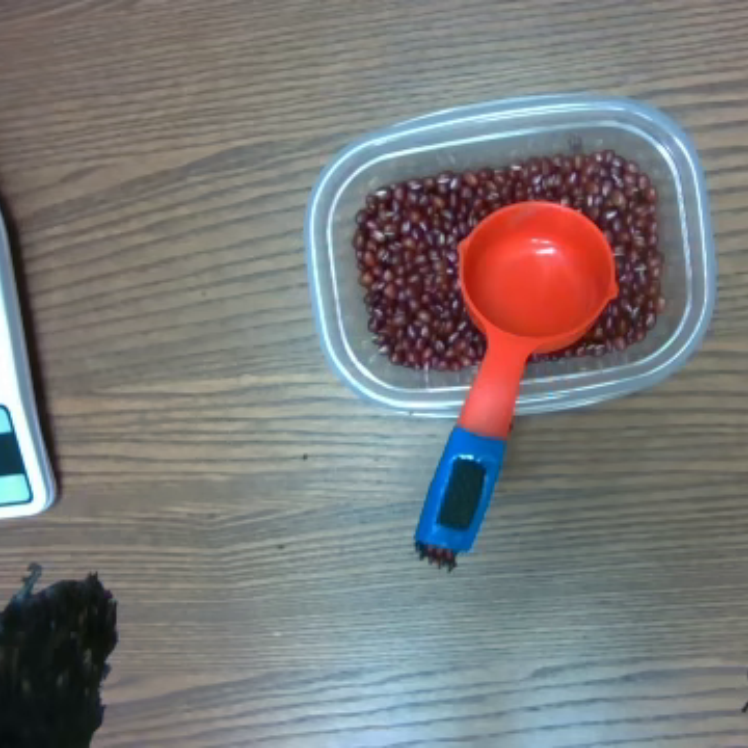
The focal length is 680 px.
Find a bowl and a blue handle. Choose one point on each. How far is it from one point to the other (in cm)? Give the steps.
Bowl: at (483, 136), depth: about 26.8 cm
Blue handle: at (460, 495), depth: about 25.6 cm
Offset across the image: about 14.1 cm
Depth offset = 26.8 - 25.6 = 1.2 cm
Total distance = sqrt(offset across the image^2 + depth offset^2) = sqrt(14.1^2 + 1.2^2) = 14.2 cm
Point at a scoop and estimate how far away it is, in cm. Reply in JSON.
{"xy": [539, 260], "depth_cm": 28.6}
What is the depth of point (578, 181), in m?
0.29
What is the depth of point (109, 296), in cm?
36.3
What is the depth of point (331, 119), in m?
0.34
